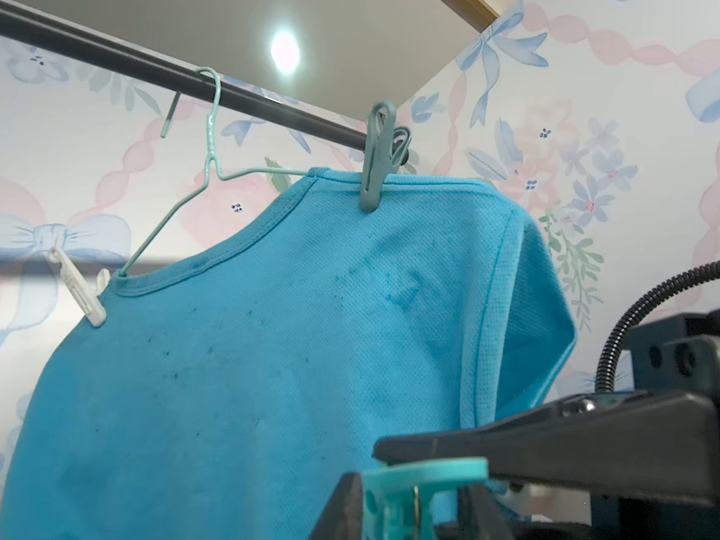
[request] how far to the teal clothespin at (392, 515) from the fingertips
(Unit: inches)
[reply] That's about 0.3 in.
